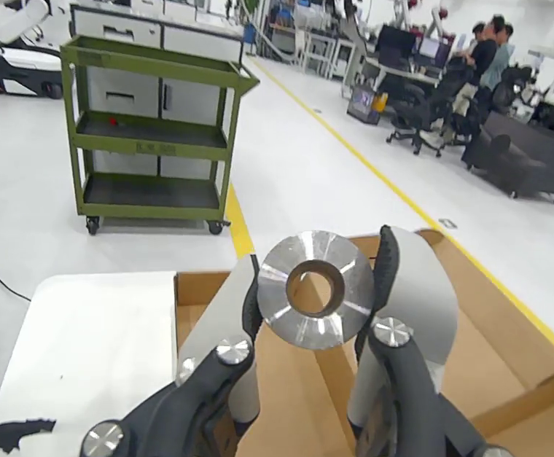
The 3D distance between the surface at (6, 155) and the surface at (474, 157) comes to 3.930 m.
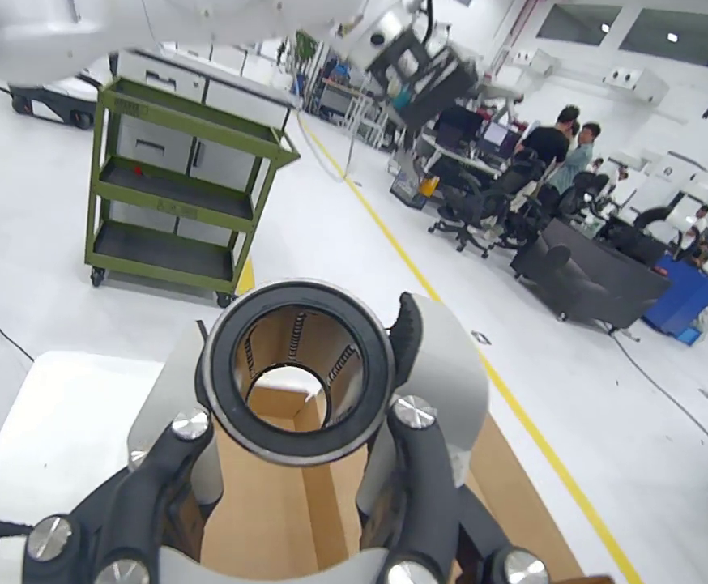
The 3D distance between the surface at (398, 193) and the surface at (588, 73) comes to 3.843 m.
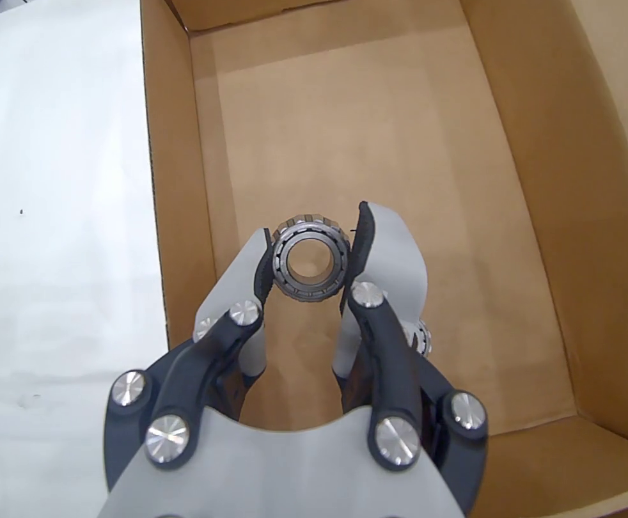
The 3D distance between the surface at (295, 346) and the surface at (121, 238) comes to 0.139 m.
